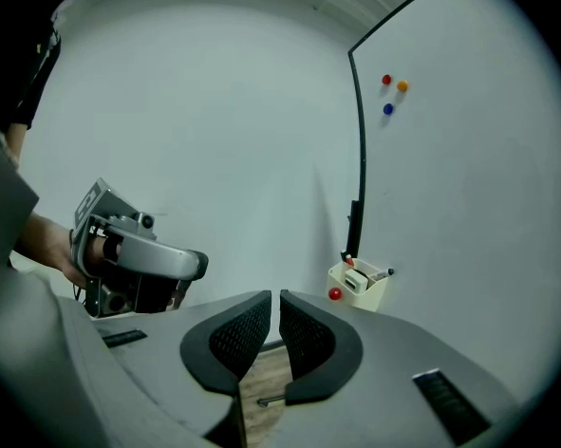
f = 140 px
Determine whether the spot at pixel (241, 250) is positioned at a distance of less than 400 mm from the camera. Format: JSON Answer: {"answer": false}
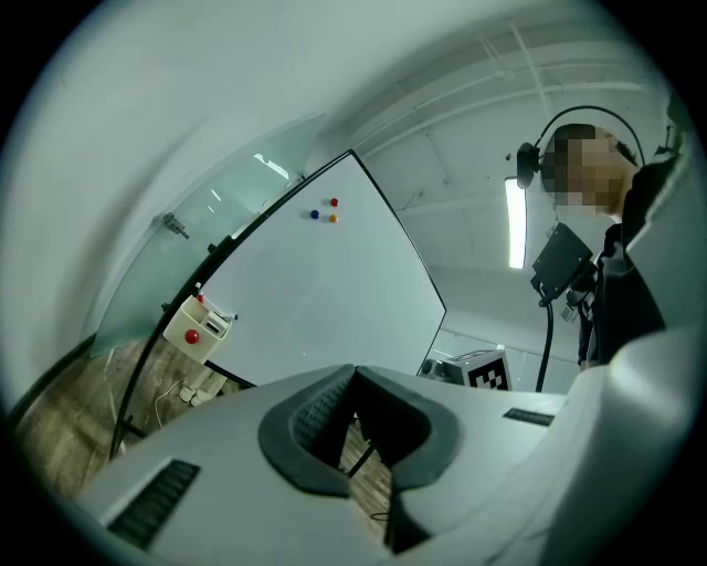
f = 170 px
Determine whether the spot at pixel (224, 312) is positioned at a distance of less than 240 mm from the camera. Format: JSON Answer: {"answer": false}
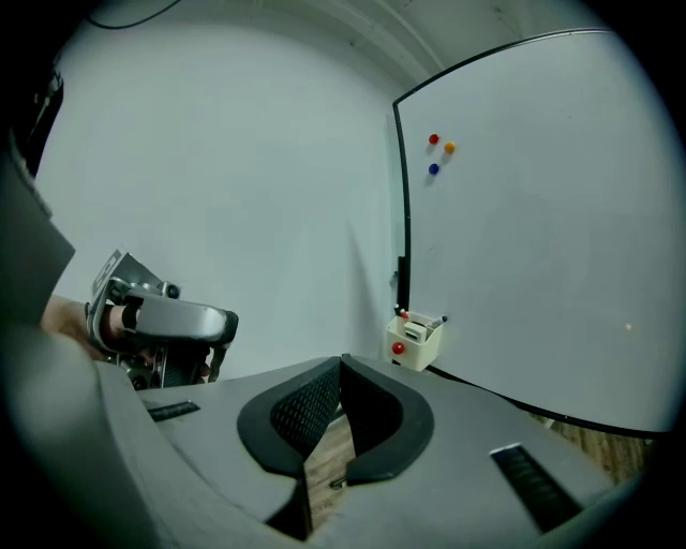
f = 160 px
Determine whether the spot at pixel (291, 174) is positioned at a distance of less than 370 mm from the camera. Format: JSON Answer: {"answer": false}
